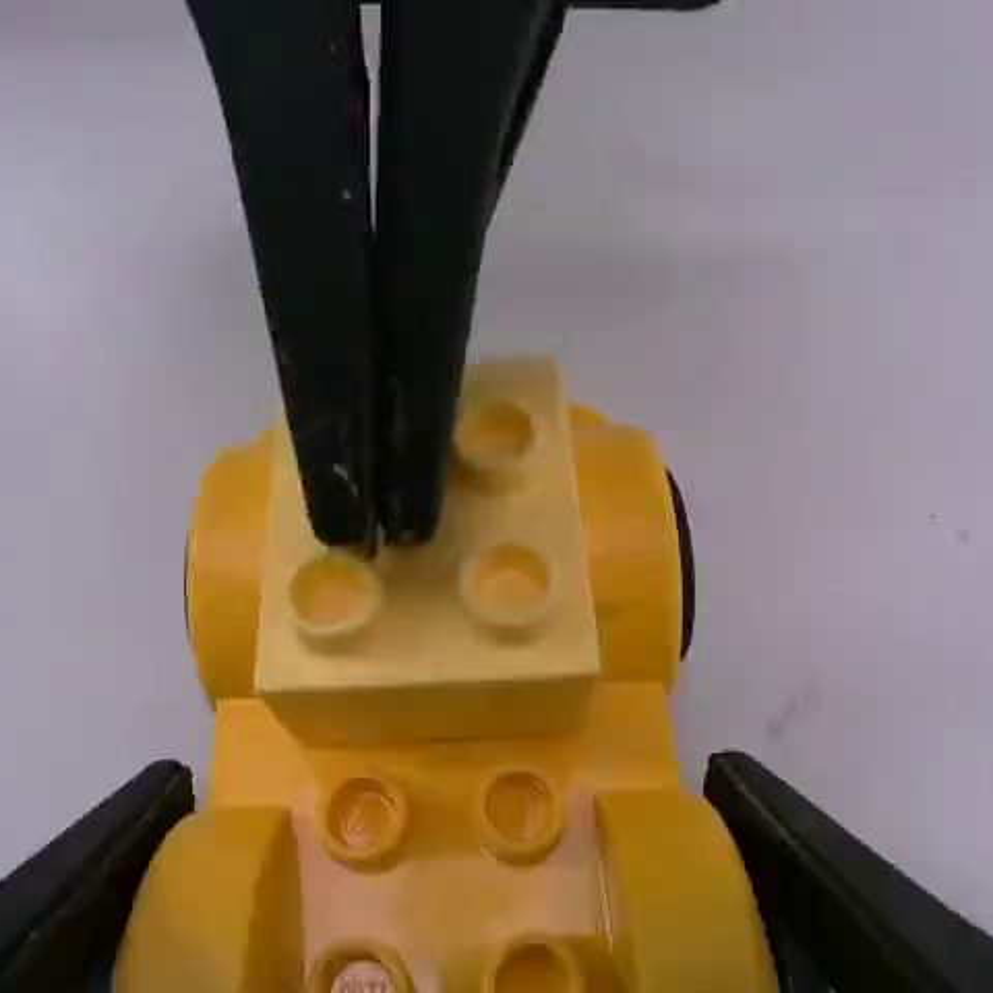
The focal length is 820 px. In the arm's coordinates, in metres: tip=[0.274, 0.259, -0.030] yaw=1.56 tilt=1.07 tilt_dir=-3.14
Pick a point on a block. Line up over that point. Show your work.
Block: at (462, 636)
Where the gripper would land: (455, 803)
Offset right in the image ≈ 0.002 m
Offset up in the image ≈ 0.007 m
Image right, in the arm's axes = (cos(yaw), sin(yaw)) = (cos(1.56), sin(1.56)) = (0.011, 1.000)
Image up, in the arm's axes = (-sin(yaw), cos(yaw)) = (-1.000, 0.011)
Move = offset right * image right + offset up * image up = 0.002 * (0.011, 1.000) + 0.007 * (-1.000, 0.011) = (-0.007, 0.002) m
Goal = tip + move = (0.274, 0.259) + (-0.007, 0.002) = (0.267, 0.261) m
Distance to move = sqrt((-0.007)^2 + 0.002^2) = 0.007 m
Lined up already (within 0.02 m)? 0.007 < 0.02, so yes
